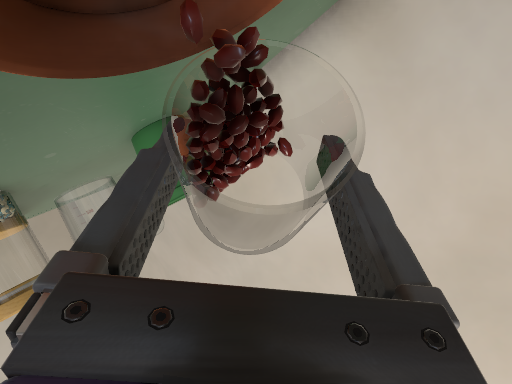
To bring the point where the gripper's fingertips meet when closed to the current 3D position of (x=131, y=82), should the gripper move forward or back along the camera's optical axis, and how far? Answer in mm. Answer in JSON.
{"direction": "forward", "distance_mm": 90}

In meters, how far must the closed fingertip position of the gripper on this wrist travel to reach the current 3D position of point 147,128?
0.266

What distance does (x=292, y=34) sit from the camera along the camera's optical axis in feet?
1.111

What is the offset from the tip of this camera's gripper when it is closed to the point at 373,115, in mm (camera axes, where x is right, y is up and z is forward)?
(133, 59, 180)

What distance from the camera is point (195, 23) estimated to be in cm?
9.1

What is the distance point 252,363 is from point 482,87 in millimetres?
329

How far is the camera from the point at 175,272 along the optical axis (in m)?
0.840

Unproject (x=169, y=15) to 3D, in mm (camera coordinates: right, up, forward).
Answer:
(-40, 82, 141)

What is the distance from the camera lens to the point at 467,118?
29.2 cm

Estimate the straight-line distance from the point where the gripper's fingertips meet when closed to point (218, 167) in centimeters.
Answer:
3.1

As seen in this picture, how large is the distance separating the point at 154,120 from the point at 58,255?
1.106ft

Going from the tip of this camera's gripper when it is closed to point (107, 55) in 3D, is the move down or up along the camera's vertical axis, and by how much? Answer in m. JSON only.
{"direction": "up", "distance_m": 0.030}

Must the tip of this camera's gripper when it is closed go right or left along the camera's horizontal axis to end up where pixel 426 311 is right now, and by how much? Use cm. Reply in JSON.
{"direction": "right", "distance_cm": 3.6}

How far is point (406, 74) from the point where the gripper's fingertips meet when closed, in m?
0.229

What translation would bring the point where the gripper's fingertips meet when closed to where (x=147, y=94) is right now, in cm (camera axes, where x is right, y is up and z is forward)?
(-10.6, 6.7, 13.1)

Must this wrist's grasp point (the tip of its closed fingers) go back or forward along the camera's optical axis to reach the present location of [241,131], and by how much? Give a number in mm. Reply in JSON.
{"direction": "back", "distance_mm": 36}

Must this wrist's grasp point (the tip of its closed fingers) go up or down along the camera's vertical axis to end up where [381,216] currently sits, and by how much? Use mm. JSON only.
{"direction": "down", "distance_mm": 36}

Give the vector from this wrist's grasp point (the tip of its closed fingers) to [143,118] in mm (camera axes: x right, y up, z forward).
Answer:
(-132, 58, 190)

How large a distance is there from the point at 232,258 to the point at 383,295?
572 mm

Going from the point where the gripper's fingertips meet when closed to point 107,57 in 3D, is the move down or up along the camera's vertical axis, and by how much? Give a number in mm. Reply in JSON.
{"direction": "up", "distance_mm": 30}
